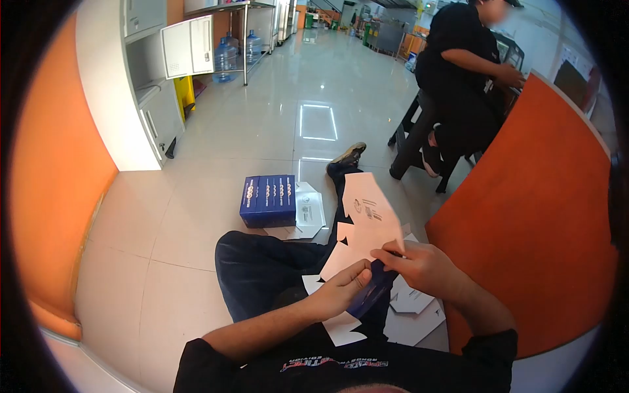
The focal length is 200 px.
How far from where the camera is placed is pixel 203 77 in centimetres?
158.1

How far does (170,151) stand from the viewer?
37.04 inches

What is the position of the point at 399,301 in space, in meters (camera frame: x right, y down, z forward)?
(0.300, 0.378, 0.627)

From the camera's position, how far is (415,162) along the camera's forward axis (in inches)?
37.25

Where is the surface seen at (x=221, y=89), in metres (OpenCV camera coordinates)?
(-0.985, -1.112, 1.658)

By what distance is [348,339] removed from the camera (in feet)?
0.801

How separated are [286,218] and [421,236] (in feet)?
2.045

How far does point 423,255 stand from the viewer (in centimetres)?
24.3

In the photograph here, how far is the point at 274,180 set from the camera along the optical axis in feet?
2.556

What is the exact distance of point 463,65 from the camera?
0.505 metres

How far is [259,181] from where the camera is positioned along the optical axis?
2.537 feet

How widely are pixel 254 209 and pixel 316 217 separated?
10.76 inches

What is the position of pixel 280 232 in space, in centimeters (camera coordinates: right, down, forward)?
(-15.0, 13.3, 77.5)

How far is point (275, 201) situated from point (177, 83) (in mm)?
1144

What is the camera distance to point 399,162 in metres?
1.017

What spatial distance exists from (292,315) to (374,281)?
141 mm
